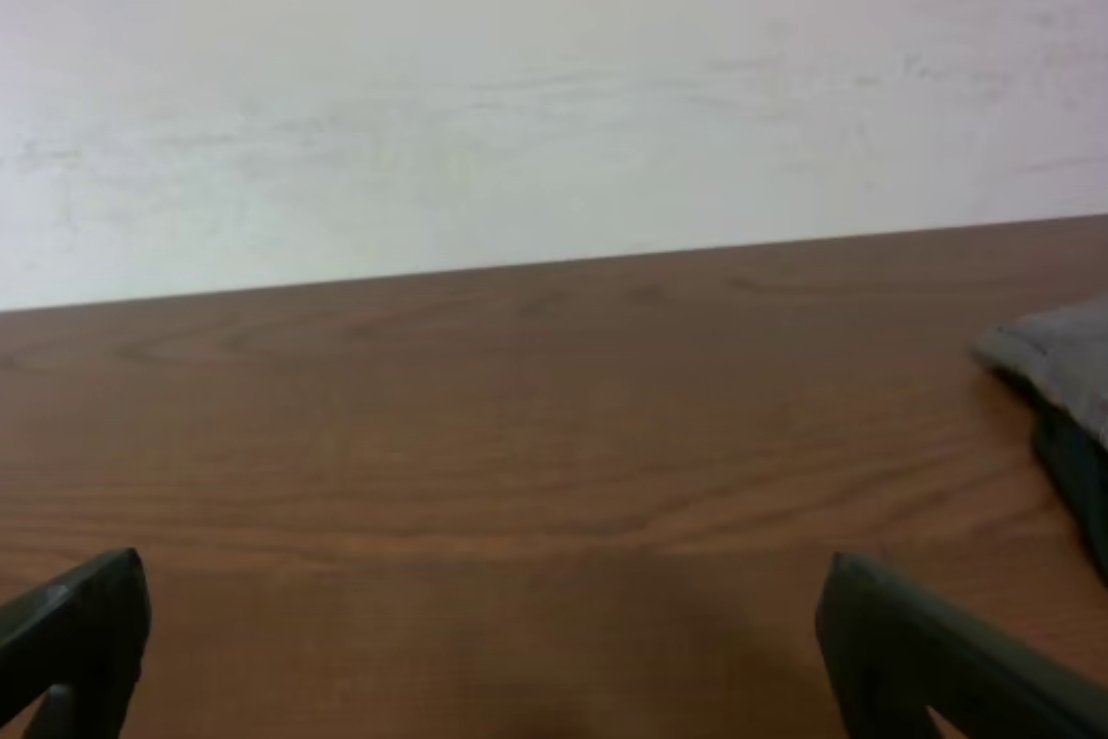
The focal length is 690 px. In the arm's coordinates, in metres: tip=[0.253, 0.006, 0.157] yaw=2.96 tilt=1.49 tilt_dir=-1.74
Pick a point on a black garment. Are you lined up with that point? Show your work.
Black garment: at (1100, 506)
Going straight down, the gripper lands: below the image
Gap right in the image ≈ 0.244 m
Gap up in the image ≈ 0.161 m
Image right, in the arm's axes = (cos(yaw), sin(yaw)) = (cos(2.96), sin(2.96)) = (-0.984, 0.181)
Image up, in the arm's axes = (-sin(yaw), cos(yaw)) = (-0.181, -0.984)
Move = gap right × image right + gap up × image up = 0.244 × (-0.984, 0.181) + 0.161 × (-0.181, -0.984) = (-0.269, -0.114) m
Target = tip + move = (0.253, 0.006) + (-0.269, -0.114) = (-0.016, -0.108) m
Length of the move = √((-0.269)² + (-0.114)²) = 0.292 m
Lined up (within 0.02 m)? 0.292 ≥ 0.02, so no
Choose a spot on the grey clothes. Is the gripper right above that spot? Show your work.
Grey clothes: at (1098, 361)
Going straight down, the gripper lands: below the image
Gap right in the image ≈ 0.291 m
Gap up in the image ≈ 0.234 m
Image right, in the arm's axes = (cos(yaw), sin(yaw)) = (cos(2.96), sin(2.96)) = (-0.984, 0.181)
Image up, in the arm's axes = (-sin(yaw), cos(yaw)) = (-0.181, -0.984)
Move = gap right × image right + gap up × image up = 0.291 × (-0.984, 0.181) + 0.234 × (-0.181, -0.984) = (-0.329, -0.178) m
Target = tip + move = (0.253, 0.006) + (-0.329, -0.178) = (-0.076, -0.172) m
Length of the move = √((-0.329)² + (-0.178)²) = 0.374 m
Lined up (within 0.02 m)? 0.374 ≥ 0.02, so no
